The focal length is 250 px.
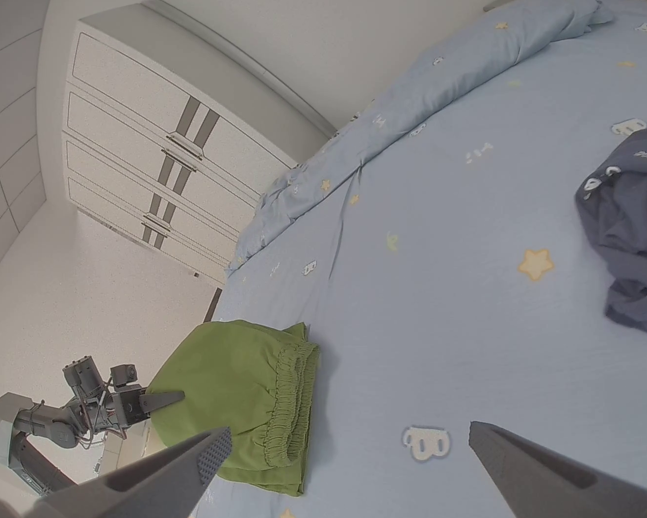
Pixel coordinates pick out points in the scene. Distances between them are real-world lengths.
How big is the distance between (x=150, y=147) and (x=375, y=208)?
1517 mm

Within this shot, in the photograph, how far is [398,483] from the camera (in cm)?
16.8

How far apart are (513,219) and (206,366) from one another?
1.483 feet

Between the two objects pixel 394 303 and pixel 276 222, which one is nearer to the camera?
pixel 394 303

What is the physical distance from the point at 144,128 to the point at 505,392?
5.896 feet

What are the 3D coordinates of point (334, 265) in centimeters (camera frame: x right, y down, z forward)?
(2.1, 1.3, 48.6)

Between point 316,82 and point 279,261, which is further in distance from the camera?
point 316,82

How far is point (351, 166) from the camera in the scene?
0.692m

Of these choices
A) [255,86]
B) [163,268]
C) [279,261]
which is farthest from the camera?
[163,268]

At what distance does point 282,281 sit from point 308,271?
0.121 meters

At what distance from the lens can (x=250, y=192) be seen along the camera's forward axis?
1515 mm

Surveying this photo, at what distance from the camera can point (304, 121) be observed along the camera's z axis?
60.71 inches

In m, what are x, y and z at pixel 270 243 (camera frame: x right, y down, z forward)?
(-0.205, -0.060, 0.981)

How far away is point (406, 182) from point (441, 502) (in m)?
0.472

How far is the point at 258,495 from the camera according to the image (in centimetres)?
28.0

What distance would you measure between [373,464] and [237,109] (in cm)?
144.1

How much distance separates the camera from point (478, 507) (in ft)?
0.363

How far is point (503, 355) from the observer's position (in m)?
0.173

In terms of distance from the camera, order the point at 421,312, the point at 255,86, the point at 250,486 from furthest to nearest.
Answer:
the point at 255,86
the point at 250,486
the point at 421,312

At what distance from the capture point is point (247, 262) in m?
1.110

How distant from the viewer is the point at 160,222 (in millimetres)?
1833

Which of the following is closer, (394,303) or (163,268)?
(394,303)

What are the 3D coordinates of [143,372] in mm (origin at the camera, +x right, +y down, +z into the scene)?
(-2330, 1341, 2668)
